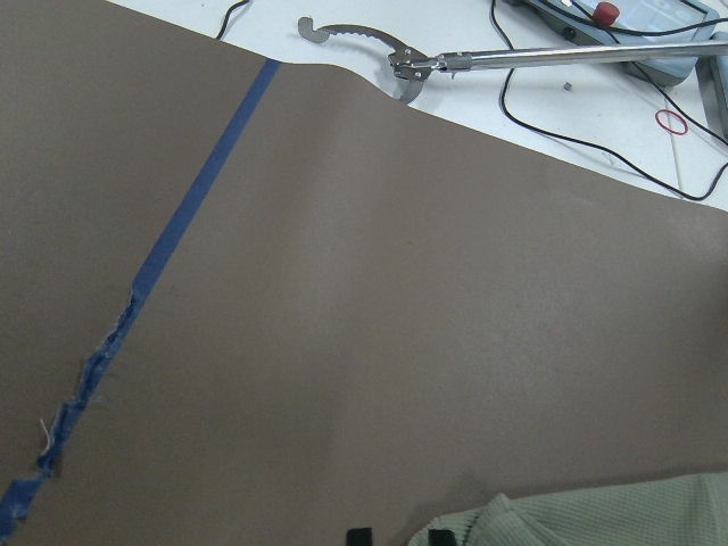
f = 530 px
In this image, the depth of the surface at (515, 138) is roughly 0.550 meters.
Taking depth into account, the surface at (515, 138) and the surface at (397, 216) are 0.295 meters apart.
The camera is separated from the surface at (180, 112) by 0.318 meters.
In camera coordinates, the surface at (562, 414) has a depth of 0.266 meters.
From the viewpoint of this photo, the surface at (482, 259) is 0.310 meters away.
Looking at the surface at (666, 349) and the surface at (101, 515), the one further back is the surface at (666, 349).
